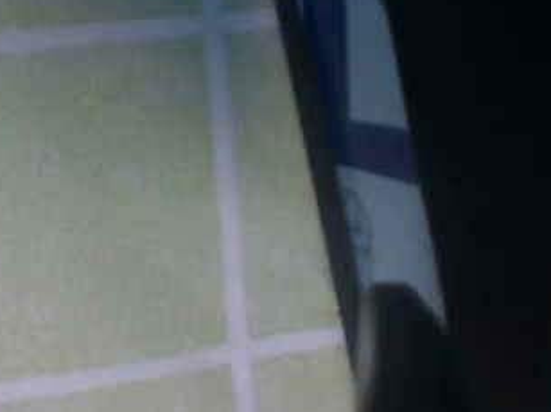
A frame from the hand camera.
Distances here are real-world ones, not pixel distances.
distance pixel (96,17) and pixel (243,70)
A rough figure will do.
~2 cm.

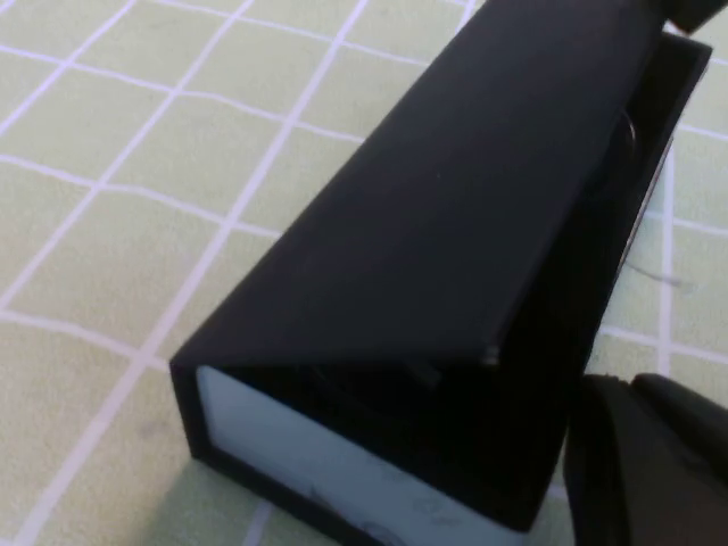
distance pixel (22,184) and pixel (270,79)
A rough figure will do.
~9 cm.

